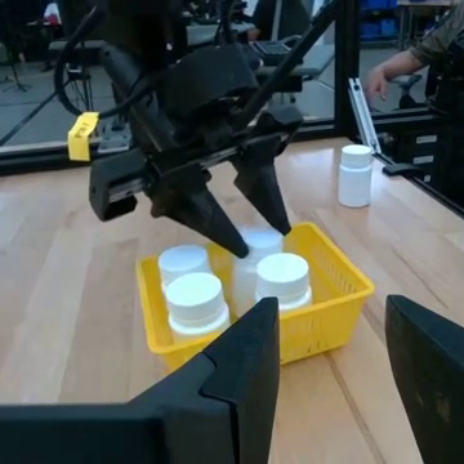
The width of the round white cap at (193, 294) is 3.3 centimeters.
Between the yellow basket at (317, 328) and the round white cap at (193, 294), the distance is 8.5 centimeters.
